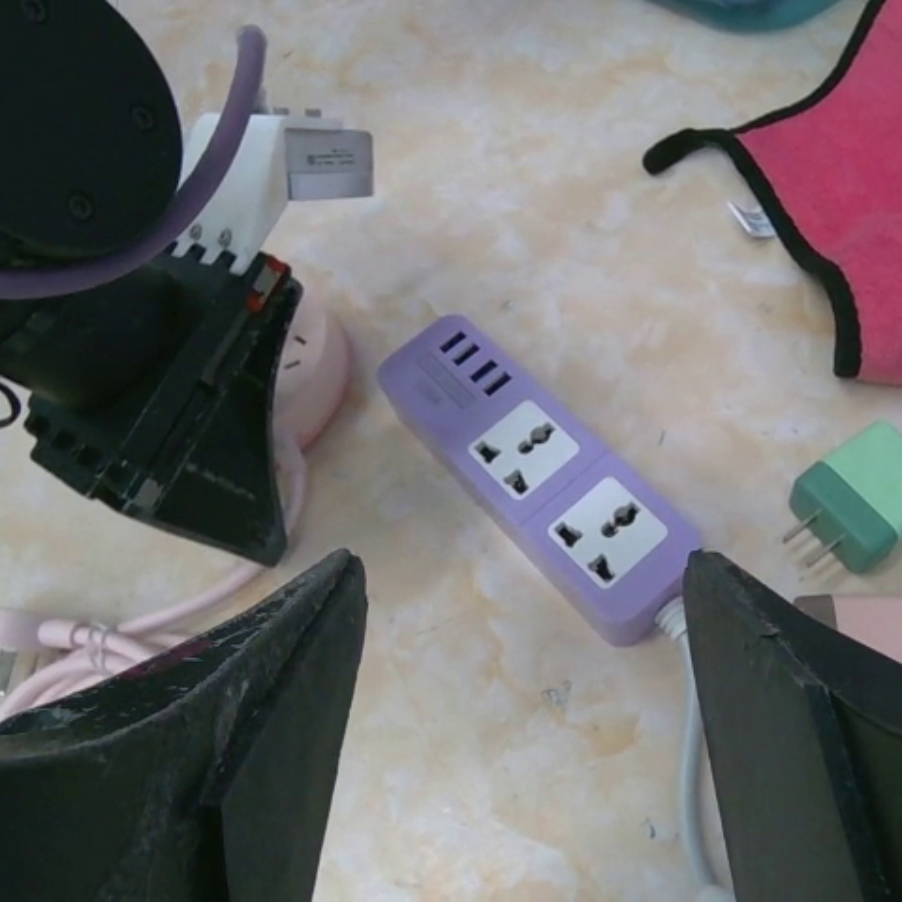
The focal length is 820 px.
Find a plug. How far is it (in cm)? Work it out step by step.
Location: (869, 493)
Endpoints: (821, 461), (895, 544)
Apparent size = √((895 - 821)² + (544 - 461)²) = 111 px
Real size ≈ 4.0 cm
Depth = focal length × real size / apparent size = 820 × 4.0 / 111 = 29.5 cm
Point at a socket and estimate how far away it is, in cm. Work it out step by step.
Location: (607, 540)
Endpoints: (493, 519), (586, 426)
Apparent size = √((586 - 493)² + (519 - 426)²) = 132 px
Real size ≈ 5.2 cm
Depth = focal length × real size / apparent size = 820 × 5.2 / 132 = 32.3 cm
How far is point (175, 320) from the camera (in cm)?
26.2
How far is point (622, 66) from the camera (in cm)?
46.8
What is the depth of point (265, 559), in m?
0.332
